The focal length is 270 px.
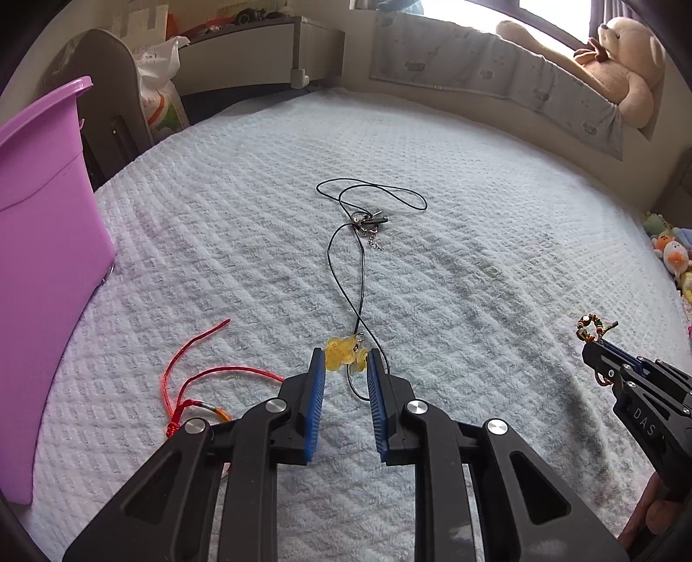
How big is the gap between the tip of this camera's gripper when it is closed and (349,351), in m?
0.004

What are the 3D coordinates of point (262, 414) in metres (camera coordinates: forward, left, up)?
(0.071, 0.025, -0.038)

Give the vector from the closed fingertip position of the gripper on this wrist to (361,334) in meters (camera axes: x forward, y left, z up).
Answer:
(0.043, -0.010, 0.005)

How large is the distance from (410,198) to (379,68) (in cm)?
85.3

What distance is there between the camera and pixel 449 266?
22.1 cm

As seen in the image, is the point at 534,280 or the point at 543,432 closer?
the point at 543,432

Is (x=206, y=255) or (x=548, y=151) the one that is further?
(x=548, y=151)

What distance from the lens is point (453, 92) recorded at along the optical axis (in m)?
0.722

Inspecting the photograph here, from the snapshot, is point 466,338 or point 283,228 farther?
point 283,228

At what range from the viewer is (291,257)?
21.1 cm

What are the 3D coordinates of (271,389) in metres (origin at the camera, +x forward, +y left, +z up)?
(0.144, 0.044, -0.059)

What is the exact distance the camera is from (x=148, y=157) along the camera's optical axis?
0.339m

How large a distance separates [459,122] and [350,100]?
1.116 feet

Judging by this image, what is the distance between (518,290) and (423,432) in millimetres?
198

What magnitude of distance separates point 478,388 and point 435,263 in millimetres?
113

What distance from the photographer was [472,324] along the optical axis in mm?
185

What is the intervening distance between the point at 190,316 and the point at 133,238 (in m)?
0.147

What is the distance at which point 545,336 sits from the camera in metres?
0.177

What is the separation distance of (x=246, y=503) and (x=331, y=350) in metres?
0.093

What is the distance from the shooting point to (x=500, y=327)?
183 millimetres

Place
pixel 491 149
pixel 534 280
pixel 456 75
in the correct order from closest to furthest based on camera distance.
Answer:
pixel 534 280, pixel 491 149, pixel 456 75

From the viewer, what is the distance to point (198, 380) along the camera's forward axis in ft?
0.458

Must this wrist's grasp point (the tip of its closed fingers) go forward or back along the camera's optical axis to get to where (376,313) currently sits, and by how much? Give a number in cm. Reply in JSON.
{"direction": "forward", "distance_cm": 5.5}

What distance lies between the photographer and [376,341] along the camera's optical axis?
170 millimetres

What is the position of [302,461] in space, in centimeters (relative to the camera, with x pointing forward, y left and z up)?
(6.5, 1.3, -5.0)

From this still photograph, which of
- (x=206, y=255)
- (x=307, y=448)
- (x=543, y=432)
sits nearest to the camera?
(x=307, y=448)

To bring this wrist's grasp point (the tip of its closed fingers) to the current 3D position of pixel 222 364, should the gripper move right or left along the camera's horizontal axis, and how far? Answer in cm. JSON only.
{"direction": "left", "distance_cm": 7.7}
